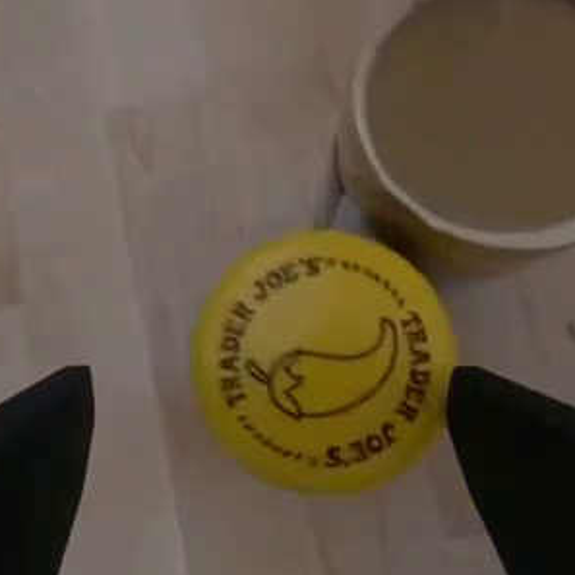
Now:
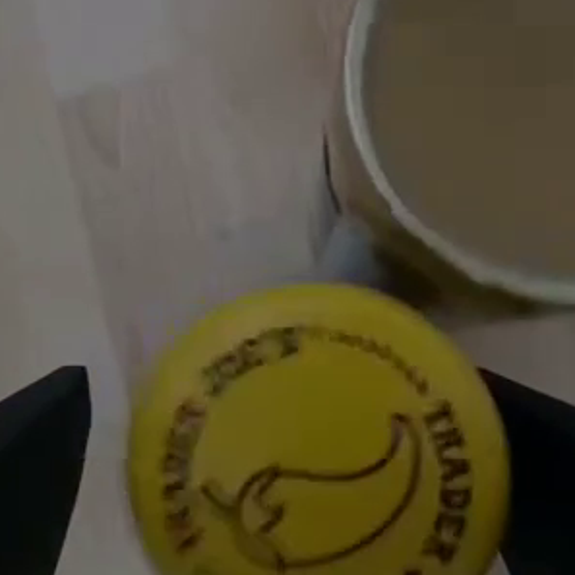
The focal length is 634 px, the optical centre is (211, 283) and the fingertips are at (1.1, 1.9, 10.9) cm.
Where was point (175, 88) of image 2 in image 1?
[204, 107]
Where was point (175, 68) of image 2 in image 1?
[204, 91]
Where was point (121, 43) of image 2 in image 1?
[161, 70]
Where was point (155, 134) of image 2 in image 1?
[186, 144]
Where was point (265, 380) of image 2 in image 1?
[295, 291]
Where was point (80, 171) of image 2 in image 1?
[122, 172]
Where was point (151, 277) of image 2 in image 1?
[180, 260]
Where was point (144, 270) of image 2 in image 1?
[173, 253]
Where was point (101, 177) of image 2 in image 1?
[140, 178]
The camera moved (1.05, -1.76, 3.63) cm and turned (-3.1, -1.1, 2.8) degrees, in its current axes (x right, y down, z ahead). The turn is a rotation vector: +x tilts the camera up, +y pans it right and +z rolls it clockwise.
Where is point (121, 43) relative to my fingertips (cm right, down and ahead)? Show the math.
In image 1: (161, 70)
Lens distortion: small
With the camera's turn undone = (161, 70) rotated by (3.1, 1.1, -2.8) degrees = (161, 34)
Parallax in x = 161 - 121 = 40 px
Pixels from centre = 161 - 211 = -50 px
Depth = (focal length · move right - pixels from centre · move ahead) / parallax = (634 · 1.05 - (-50) · 3.63) / 40 = (665.7 - (-181.5)) / 40 = 847.2 / 40 = 21.2 cm
Right of the camera = (x - centre x) · depth / focal length = (121 - 211) · 21.2 / 634 = -3.0 cm
Down from the camera = (y - centre y) · depth / focal length = (43 - 283) · 21.2 / 634 = -8.0 cm
From the fingertips = (right, down, depth) - fingertips = (-3.0, -8.0, 21.2) - (1.1, 1.9, 10.9) = (-4.1, -9.9, 10.3) cm
Between the fingers? no
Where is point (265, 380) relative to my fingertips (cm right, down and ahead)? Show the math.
In image 1: (295, 291)
Lens distortion: small
With the camera's turn undone = (295, 291) rotated by (3.1, 1.1, -2.8) degrees = (307, 252)
Parallax in y = 252 - 380 = -128 px
Pixels from centre = 252 - 283 = -31 px
Depth = (focal length · move down - pixels from centre · move ahead) / parallax = (634 · (-1.76) - (-31) · 3.63) / (-128) = (-1115.84 - (-112.53)) / (-128) = -1003.31 / (-128) = 7.8 cm
Right of the camera = (x - centre x) · depth / focal length = (265 - 211) · 7.8 / 634 = 0.7 cm
Down from the camera = (y - centre y) · depth / focal length = (380 - 283) · 7.8 / 634 = 1.2 cm
From the fingertips = (right, down, depth) - fingertips = (0.7, 1.2, 7.8) - (1.1, 1.9, 10.9) = (-0.4, -0.7, -3.1) cm
Between the fingers? maybe
